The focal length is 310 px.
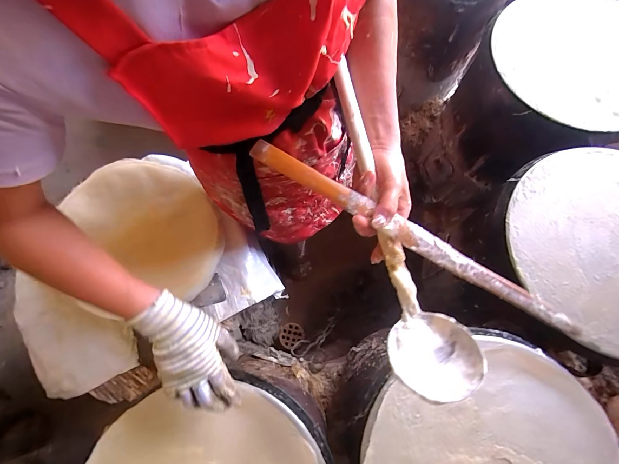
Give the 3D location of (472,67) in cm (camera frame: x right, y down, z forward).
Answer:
(44.5, -45.0, 83.5)

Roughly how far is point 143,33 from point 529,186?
0.658 meters

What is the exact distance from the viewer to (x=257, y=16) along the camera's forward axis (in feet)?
0.822

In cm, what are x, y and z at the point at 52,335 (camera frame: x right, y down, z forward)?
(-61.5, 24.6, 73.1)

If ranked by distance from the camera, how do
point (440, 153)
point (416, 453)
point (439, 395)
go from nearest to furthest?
point (439, 395), point (416, 453), point (440, 153)

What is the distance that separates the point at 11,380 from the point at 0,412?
0.411 ft

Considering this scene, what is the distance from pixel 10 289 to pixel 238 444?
68.49 inches

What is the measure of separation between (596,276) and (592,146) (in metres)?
0.302

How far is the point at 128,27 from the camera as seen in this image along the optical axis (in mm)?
201

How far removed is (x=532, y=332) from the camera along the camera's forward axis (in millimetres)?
584

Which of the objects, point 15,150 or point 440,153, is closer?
point 15,150

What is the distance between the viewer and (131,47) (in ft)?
0.691

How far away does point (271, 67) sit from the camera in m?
0.280

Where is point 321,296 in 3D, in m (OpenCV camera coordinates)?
(0.055, 0.291, 1.375)

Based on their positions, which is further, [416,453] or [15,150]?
[416,453]

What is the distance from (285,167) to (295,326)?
0.992m

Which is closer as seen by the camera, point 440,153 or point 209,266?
point 209,266

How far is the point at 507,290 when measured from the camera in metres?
0.342

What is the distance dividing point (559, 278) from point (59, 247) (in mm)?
747

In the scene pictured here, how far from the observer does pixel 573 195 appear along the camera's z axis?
0.591 m

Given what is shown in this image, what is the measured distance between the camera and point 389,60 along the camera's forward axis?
0.386 m

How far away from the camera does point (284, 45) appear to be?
0.270 metres

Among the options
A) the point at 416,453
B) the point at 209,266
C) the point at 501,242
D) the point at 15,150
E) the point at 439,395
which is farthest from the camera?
the point at 209,266
